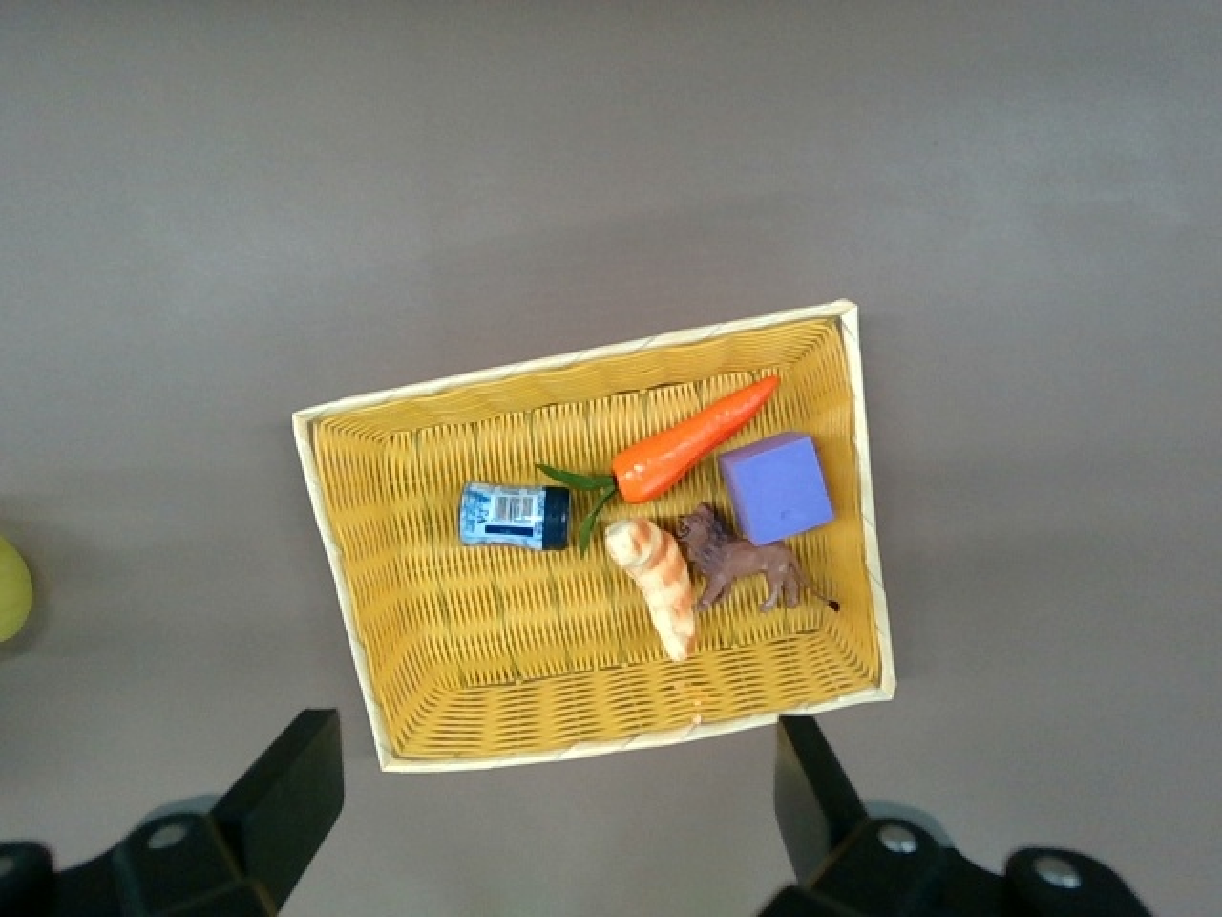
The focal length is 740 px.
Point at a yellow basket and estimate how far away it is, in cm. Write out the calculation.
Location: (382, 671)
Endpoints: (340, 604), (870, 499)
Size in pixels = sqrt((870 - 340)**2 + (604 - 499)**2) = 540 px
Physical size ~ 38.4 cm
Distance from the camera = focal length * physical size / size in pixels = 740 * 38.4 / 540 = 52.6 cm
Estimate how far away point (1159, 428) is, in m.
0.574
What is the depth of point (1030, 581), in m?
0.590
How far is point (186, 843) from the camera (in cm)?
10.4
